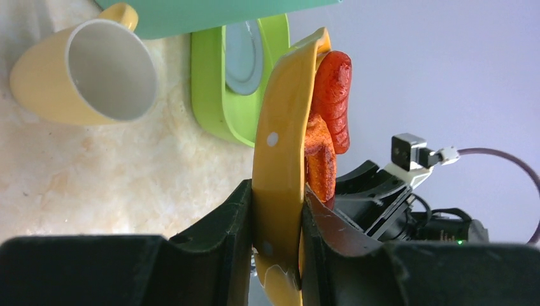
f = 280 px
[request] A laser rangefinder at the camera fires one pulse that strikes both the sausage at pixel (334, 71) and the yellow mug. Does the reflection off the sausage come back earlier?
[reply] yes
[request] Assuming they are the same real size, which would fill less of this camera's frame, the sausage or the yellow mug?
[reply] the yellow mug
[request] For the yellow mug to come late in a sideways sweep across the picture, which side should the sweep start on, right or left?
[reply] right
[request] If the yellow mug should be pushed away from the sausage, do the fingers go on its left or right side in the camera image?
[reply] right
